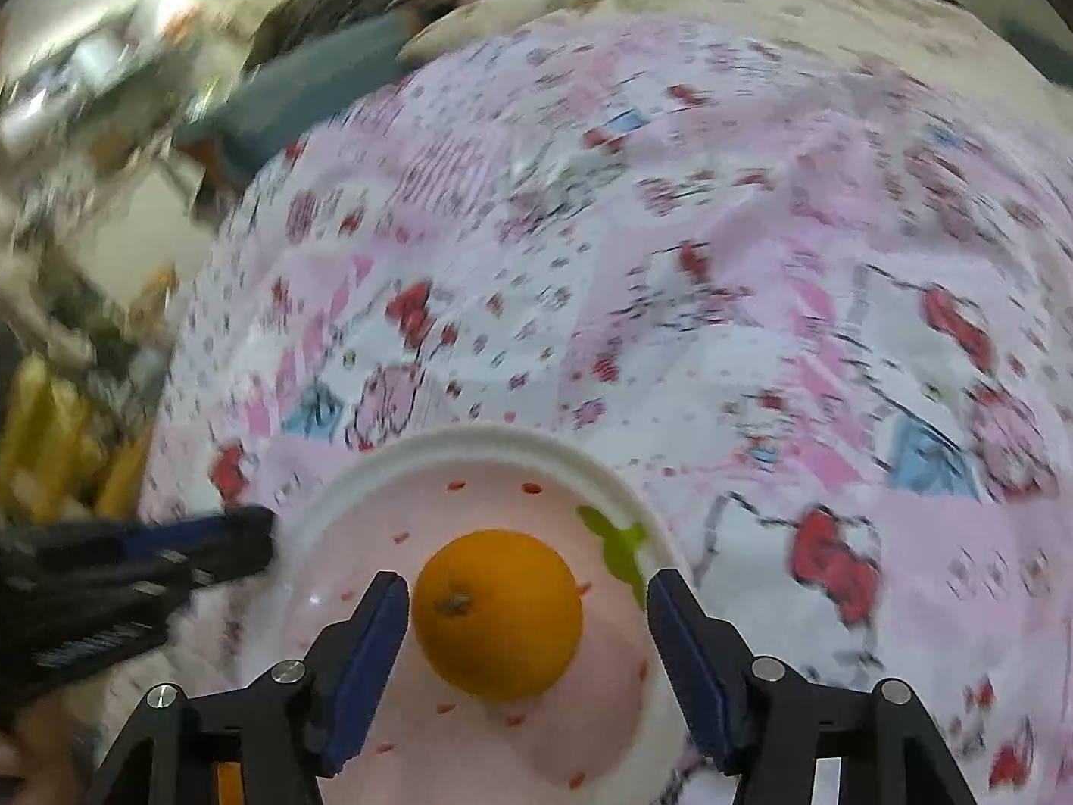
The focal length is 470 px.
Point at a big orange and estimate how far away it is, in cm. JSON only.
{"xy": [497, 607], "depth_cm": 13.9}
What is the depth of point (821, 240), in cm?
21.8
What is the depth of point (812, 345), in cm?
19.0
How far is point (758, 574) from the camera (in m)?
0.151
